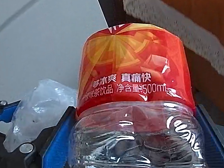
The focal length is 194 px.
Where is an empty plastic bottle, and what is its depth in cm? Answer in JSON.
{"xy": [136, 106], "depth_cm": 8.4}
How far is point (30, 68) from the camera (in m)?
0.303
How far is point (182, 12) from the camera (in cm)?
40.3
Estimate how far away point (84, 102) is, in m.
0.094
